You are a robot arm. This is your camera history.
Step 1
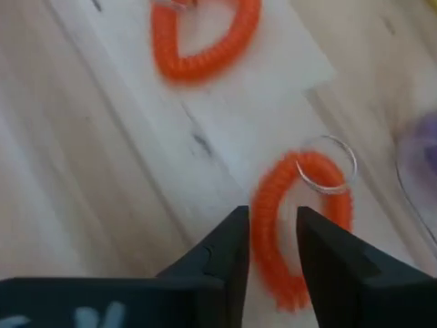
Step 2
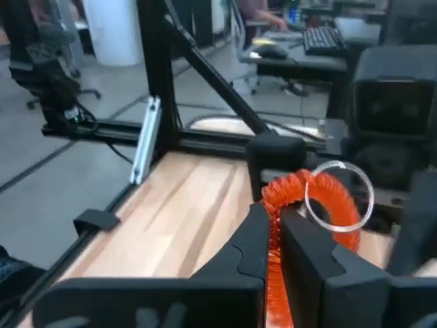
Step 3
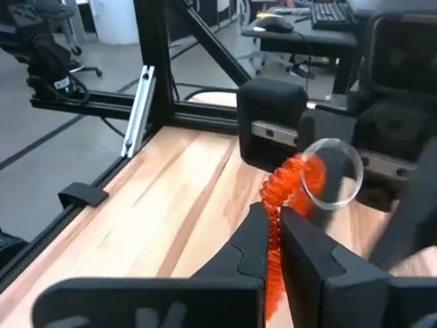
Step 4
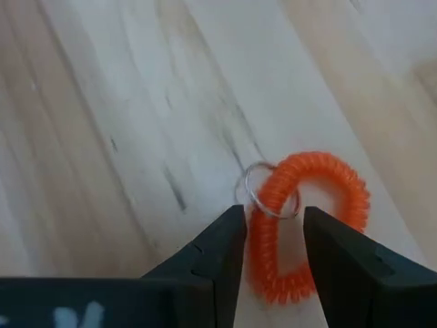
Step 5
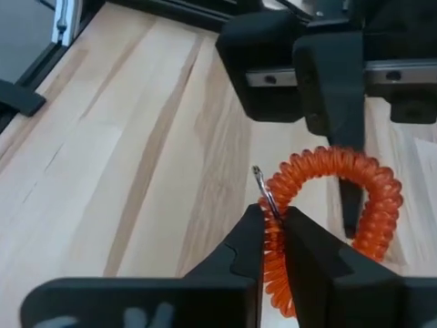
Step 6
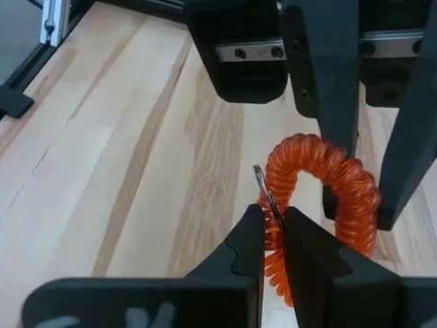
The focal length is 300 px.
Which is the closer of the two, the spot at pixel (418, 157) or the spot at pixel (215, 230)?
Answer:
spot at pixel (418, 157)
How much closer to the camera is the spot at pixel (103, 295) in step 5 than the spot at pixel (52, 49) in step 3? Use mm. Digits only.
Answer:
507
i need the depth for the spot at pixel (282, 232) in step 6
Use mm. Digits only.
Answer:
94
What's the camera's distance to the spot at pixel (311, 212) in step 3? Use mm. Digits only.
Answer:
115
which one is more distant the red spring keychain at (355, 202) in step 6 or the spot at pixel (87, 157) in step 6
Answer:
spot at pixel (87, 157) in step 6
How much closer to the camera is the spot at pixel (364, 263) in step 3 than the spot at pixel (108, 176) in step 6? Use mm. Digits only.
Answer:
216
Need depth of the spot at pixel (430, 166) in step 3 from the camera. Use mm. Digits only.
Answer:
119
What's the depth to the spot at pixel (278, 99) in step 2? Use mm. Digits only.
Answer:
2946
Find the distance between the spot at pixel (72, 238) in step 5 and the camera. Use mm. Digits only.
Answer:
244
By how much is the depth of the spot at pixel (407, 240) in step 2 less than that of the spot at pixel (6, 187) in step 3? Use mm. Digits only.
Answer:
1536
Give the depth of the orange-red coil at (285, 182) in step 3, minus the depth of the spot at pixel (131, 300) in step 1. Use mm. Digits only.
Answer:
76
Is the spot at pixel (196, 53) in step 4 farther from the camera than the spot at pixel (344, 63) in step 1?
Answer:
nope
